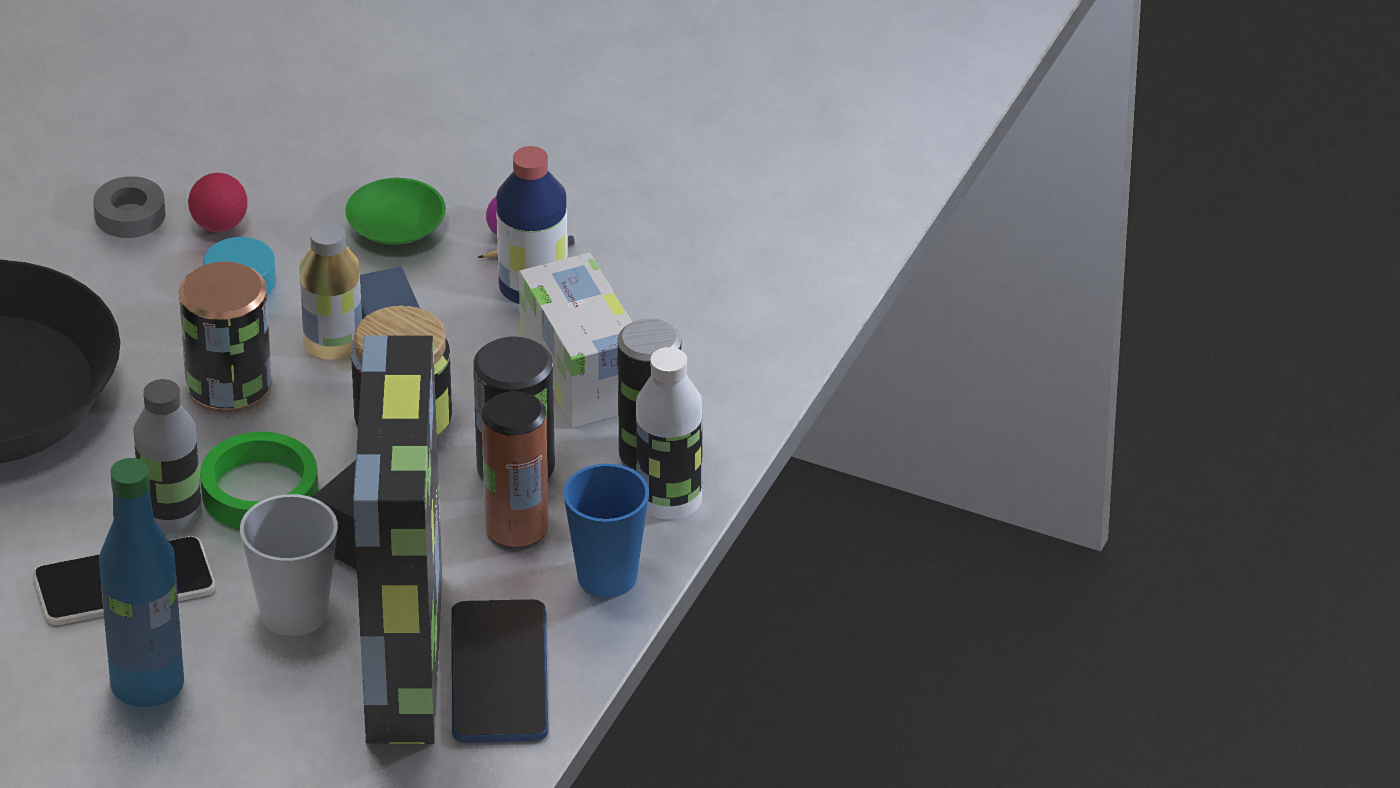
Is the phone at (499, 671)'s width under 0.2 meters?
Yep
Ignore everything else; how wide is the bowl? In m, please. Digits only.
0.09
